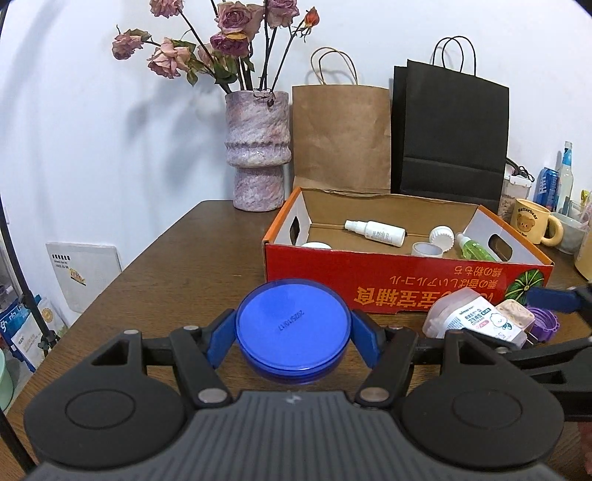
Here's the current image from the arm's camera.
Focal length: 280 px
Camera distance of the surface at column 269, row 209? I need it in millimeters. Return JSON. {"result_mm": 550}
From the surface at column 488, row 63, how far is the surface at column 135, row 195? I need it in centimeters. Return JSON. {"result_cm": 100.7}
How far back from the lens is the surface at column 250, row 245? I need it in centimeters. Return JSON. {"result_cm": 41.0}
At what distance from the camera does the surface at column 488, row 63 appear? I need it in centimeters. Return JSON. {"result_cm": 44.4}
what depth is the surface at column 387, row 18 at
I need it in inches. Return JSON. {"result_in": 17.2}
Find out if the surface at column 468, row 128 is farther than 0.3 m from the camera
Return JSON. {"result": true}
